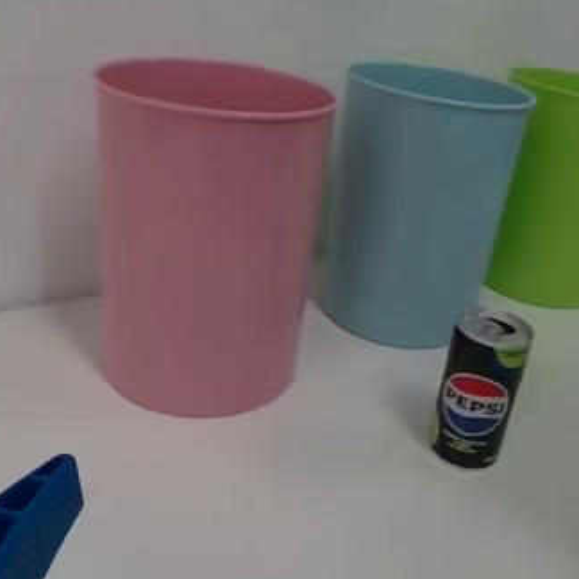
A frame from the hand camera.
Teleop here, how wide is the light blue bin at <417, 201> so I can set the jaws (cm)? 14 centimetres wide.
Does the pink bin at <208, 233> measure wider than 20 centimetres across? no
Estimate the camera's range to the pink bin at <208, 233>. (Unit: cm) Looks like 41 centimetres.
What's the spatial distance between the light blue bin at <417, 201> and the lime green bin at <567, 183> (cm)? Somewhere around 20 centimetres.
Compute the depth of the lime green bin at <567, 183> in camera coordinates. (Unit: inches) About 26 inches from the camera.
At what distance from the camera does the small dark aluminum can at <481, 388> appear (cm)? Somewhere near 45 centimetres.
